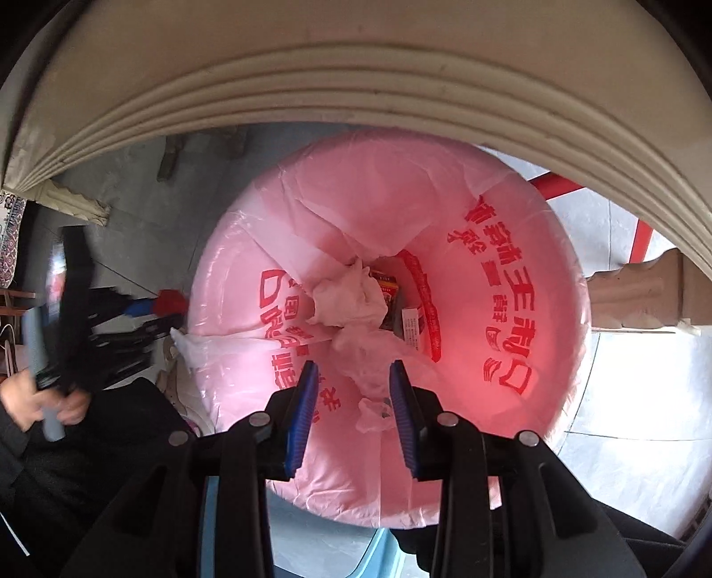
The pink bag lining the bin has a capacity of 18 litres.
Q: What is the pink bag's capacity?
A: 18 litres
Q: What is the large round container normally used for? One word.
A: Trash
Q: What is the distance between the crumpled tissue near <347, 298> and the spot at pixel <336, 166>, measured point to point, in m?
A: approx 0.168 metres
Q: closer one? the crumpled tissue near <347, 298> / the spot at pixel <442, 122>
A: Looks like the spot at pixel <442, 122>.
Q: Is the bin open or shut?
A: The bin is open at the top.
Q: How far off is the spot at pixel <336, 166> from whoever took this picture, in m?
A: It's 0.169 metres away.
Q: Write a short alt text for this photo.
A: A gripper reaches over a round bin lined with a pink plastic bag printed with red characters.
